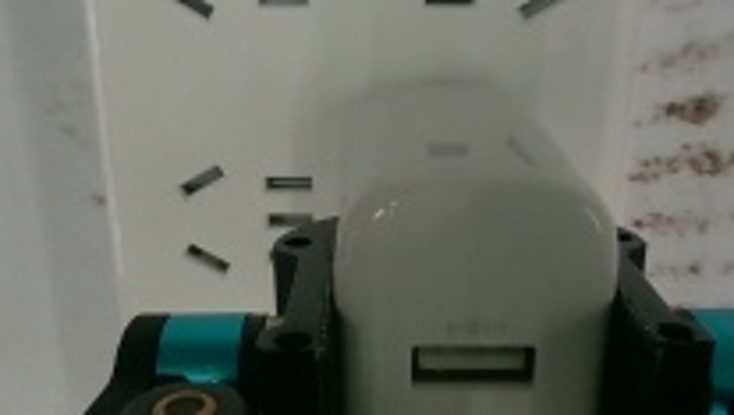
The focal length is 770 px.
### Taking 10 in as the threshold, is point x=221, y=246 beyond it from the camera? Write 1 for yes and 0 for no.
0

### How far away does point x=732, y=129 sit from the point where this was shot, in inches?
~6.0 in.

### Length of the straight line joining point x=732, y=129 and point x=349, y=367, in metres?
~0.105 m.

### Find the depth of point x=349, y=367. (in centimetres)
~8.6 cm.

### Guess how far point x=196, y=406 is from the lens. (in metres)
~0.072 m.

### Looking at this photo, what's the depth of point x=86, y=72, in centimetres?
~14.7 cm.

